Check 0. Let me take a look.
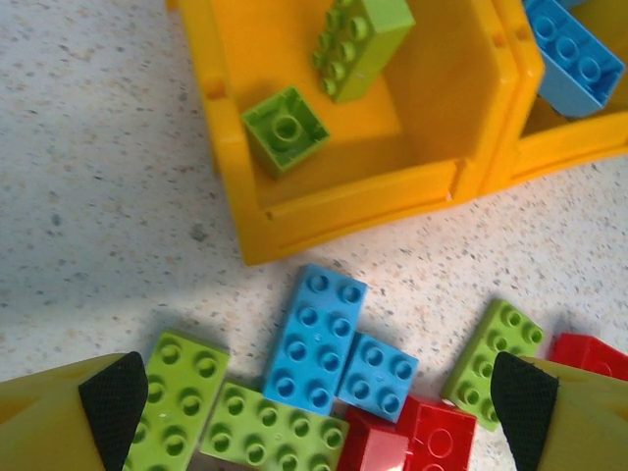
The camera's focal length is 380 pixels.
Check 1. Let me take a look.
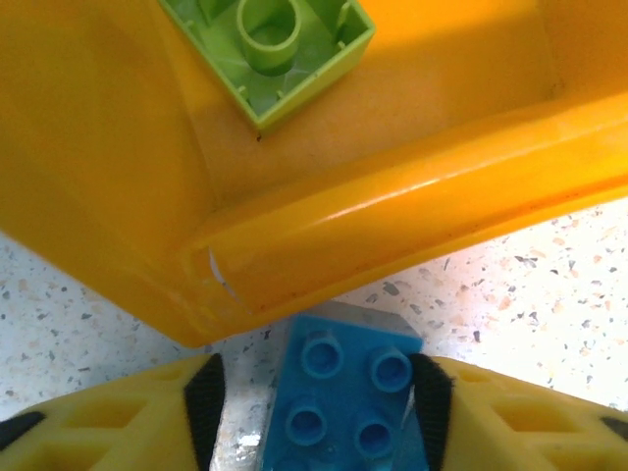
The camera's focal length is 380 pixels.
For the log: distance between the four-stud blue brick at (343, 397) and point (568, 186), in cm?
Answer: 6.7
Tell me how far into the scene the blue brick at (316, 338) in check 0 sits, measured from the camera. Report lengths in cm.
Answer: 17.4
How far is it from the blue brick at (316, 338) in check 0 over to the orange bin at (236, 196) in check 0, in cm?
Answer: 7.7
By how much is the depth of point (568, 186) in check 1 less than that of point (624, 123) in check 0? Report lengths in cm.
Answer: 13.0
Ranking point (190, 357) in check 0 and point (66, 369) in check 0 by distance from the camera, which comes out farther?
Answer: point (190, 357) in check 0
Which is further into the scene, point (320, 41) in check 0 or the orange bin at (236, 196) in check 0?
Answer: point (320, 41) in check 0
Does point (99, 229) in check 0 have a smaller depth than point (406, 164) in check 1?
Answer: no
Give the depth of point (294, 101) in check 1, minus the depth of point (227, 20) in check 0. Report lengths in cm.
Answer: -12.1
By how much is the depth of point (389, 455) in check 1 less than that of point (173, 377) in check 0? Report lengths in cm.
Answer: 6.8
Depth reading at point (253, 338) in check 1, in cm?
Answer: 10.7
